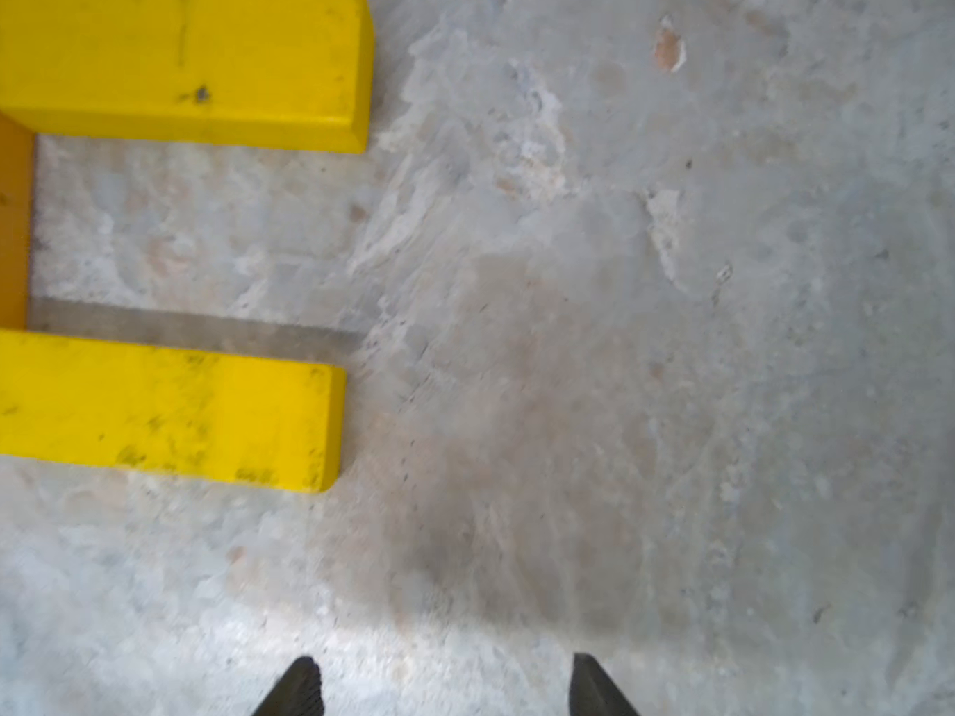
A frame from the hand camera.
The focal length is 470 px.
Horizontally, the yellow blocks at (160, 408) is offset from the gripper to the left.
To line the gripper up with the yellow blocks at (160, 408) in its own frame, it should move 7.0 cm left and 3.6 cm up.
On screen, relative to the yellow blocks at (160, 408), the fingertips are lower.
